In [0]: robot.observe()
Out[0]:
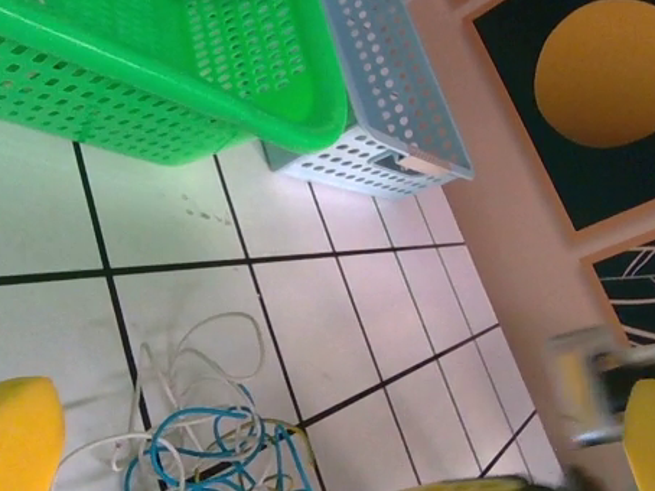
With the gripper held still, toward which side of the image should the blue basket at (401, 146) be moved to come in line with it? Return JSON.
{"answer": "left"}

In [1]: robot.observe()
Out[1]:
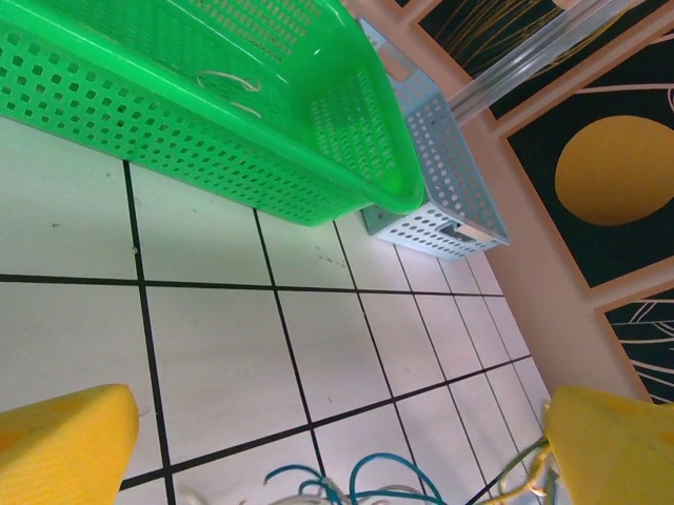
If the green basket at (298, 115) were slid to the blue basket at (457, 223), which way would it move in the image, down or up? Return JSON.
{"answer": "down"}

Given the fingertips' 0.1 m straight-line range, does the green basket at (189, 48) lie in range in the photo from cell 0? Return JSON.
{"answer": false}

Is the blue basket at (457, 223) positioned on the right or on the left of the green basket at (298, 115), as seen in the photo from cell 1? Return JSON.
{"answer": "right"}

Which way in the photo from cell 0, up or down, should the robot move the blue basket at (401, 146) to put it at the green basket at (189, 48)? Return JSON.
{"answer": "up"}

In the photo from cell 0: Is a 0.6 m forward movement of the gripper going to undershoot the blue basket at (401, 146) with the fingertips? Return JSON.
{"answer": false}

